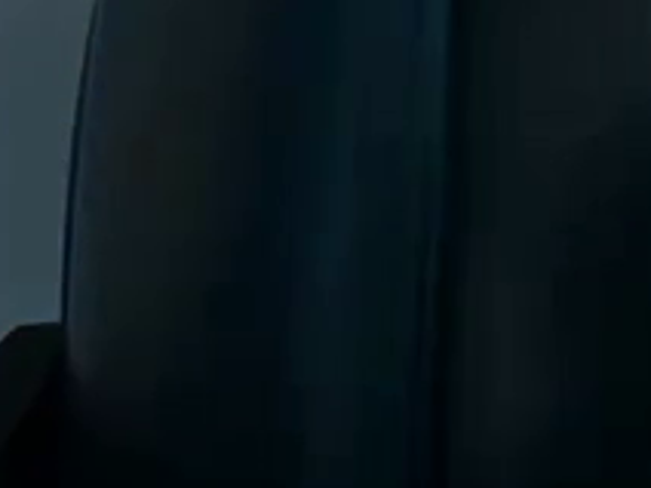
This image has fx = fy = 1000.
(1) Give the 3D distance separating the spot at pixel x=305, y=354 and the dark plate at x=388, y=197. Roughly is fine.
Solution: 1 centimeter
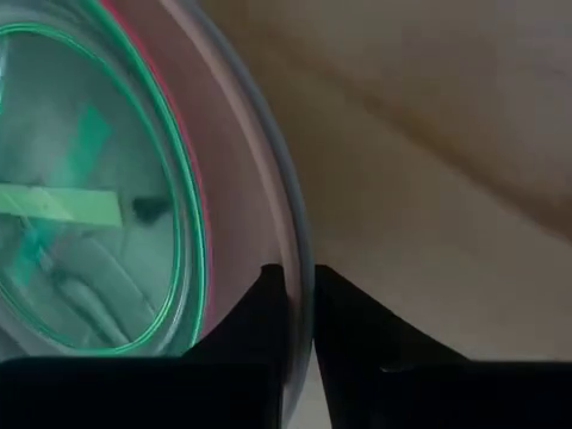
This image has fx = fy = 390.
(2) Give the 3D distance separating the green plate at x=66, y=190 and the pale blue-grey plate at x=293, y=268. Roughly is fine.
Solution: 10 centimeters
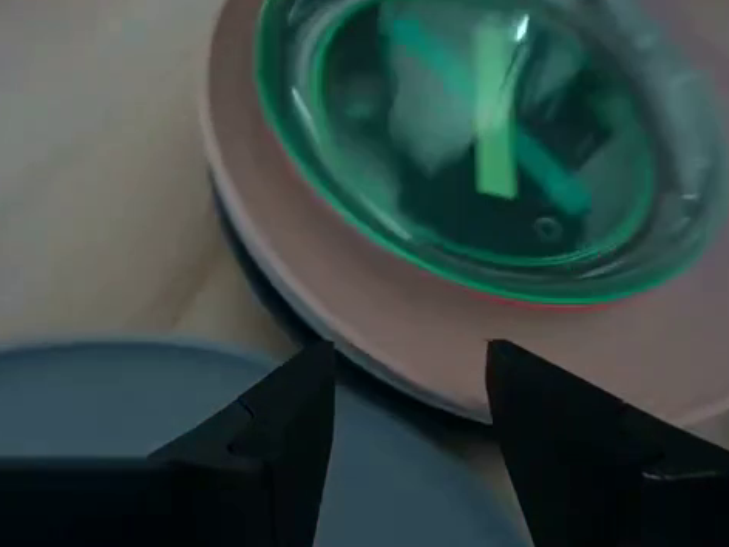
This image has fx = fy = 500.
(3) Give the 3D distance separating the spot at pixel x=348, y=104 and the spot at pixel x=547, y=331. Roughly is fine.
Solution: 9 centimeters
